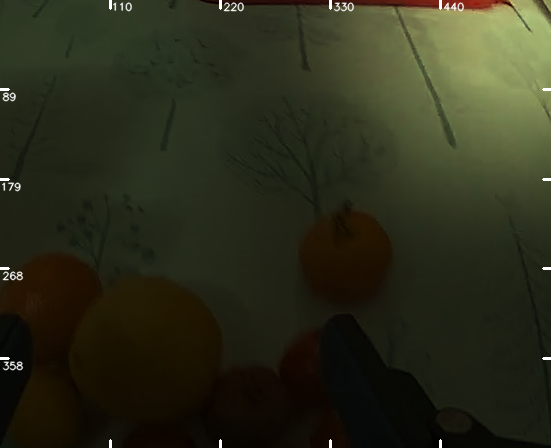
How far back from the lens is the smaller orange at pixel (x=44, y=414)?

About 5.9 inches

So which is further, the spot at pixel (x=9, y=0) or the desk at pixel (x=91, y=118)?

The spot at pixel (x=9, y=0)

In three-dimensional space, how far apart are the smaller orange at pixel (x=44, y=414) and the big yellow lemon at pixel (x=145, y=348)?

About 1.8 inches

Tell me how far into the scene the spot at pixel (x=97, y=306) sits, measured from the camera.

About 6.0 inches

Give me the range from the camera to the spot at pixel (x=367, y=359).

About 4.1 inches

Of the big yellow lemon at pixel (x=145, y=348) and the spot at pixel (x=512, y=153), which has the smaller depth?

The big yellow lemon at pixel (x=145, y=348)

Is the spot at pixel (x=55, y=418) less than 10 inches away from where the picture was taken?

Yes

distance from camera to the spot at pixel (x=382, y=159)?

About 10.5 inches

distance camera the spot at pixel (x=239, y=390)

About 6.4 inches

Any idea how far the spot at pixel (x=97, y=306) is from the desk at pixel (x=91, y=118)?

About 6.2 inches

